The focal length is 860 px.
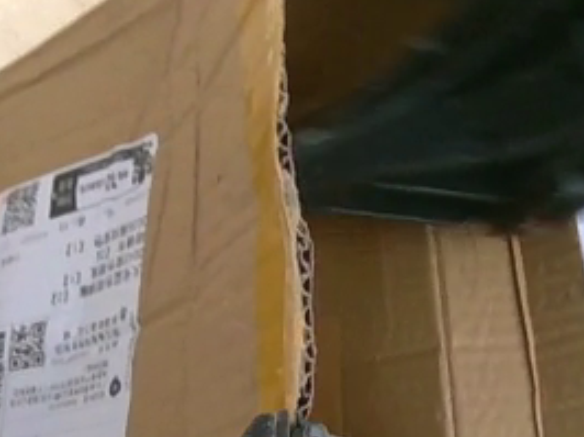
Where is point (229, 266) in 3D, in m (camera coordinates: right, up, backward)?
(-0.012, -0.010, -0.169)

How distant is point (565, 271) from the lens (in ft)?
0.872

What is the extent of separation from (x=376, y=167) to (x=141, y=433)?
0.104 metres

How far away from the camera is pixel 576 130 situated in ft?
0.679

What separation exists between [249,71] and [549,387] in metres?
0.136

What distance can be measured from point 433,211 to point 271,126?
0.109 meters

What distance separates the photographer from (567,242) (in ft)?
0.880

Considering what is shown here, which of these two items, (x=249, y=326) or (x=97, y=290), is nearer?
(x=249, y=326)

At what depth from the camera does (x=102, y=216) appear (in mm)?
221

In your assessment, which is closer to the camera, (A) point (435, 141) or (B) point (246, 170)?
(B) point (246, 170)

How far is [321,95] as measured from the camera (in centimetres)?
32.0

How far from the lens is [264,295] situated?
0.513 ft

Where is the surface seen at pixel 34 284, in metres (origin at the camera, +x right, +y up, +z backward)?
(-0.072, -0.019, -0.242)

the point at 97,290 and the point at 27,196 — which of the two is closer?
the point at 97,290

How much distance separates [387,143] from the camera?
240 mm

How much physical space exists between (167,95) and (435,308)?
111mm

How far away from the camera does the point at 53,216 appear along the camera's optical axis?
24.4cm

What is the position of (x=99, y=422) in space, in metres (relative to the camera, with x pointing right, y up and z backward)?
(-0.044, -0.047, -0.195)

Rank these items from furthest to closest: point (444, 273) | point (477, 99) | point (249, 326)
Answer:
1. point (444, 273)
2. point (477, 99)
3. point (249, 326)

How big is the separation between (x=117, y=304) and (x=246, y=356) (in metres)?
0.057

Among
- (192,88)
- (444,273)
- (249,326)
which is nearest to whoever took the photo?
(249,326)

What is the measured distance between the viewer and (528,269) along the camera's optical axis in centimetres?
27.0

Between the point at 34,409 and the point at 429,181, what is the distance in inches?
5.06
